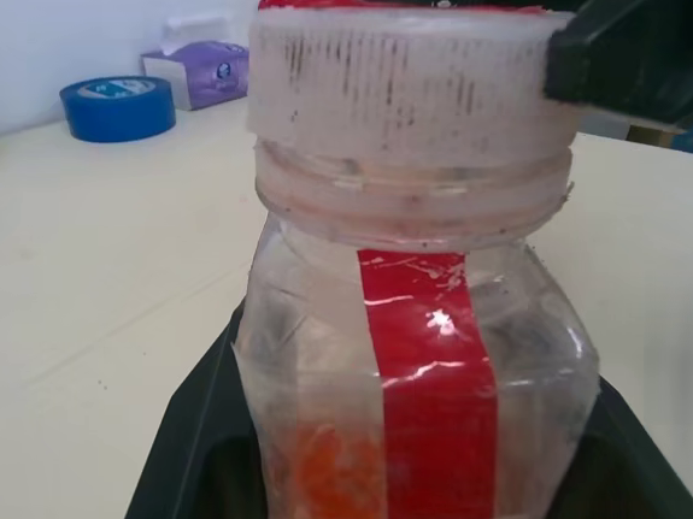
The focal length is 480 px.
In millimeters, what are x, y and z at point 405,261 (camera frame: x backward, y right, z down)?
(-61, 7, 0)

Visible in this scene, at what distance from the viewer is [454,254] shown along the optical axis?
0.201 ft

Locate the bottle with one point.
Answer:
(420,383)

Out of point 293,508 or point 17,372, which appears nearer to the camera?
point 293,508

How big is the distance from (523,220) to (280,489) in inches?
1.85

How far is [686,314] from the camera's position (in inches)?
11.02

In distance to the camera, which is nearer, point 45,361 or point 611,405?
point 611,405

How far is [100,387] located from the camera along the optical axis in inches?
9.06

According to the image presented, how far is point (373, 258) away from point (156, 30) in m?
0.707

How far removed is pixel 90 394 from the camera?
227mm

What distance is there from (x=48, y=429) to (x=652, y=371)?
28.9 centimetres

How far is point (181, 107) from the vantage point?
62.2 cm

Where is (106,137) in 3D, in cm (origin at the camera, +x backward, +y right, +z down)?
(-51.4, -26.2, -13.4)

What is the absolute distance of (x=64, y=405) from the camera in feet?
0.724

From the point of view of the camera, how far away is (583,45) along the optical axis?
2.39 inches

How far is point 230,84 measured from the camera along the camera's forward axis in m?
0.652

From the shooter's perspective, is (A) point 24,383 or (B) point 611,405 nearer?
(B) point 611,405

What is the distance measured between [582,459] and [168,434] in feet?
0.178
